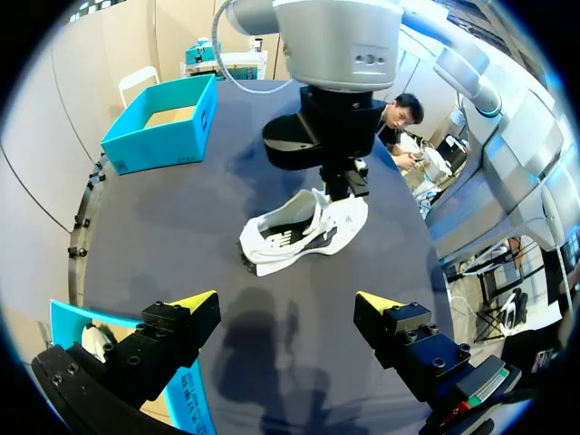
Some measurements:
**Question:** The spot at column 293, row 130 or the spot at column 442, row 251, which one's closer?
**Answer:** spot at column 293, row 130

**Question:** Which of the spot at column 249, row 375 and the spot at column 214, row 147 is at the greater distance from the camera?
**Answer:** spot at column 214, row 147

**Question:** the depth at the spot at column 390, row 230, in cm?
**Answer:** 45.1

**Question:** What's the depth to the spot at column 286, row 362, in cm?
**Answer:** 28.0

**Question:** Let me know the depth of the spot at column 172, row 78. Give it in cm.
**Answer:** 148.0

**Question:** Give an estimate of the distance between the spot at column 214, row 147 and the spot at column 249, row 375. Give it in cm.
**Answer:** 57.2

